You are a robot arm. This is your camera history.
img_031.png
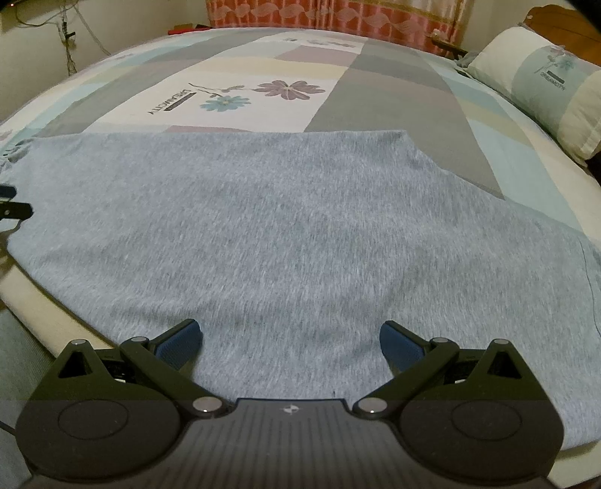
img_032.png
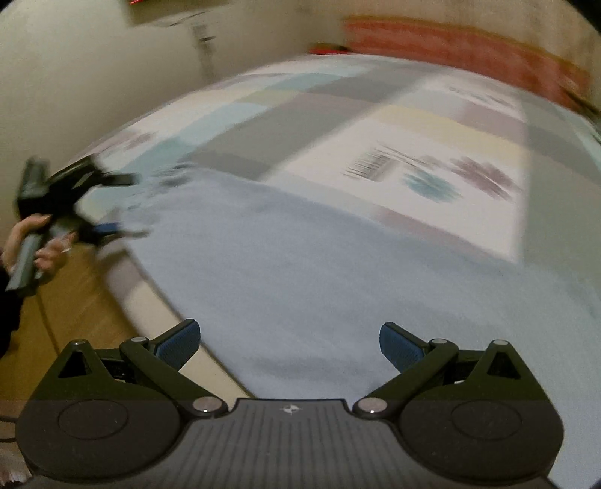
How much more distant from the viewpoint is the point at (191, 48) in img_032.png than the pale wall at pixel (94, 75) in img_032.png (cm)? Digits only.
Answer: 34.6
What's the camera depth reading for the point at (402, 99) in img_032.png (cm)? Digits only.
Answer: 59.1
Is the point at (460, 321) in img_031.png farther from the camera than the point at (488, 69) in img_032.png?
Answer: no
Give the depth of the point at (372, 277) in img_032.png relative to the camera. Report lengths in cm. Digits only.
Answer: 25.4
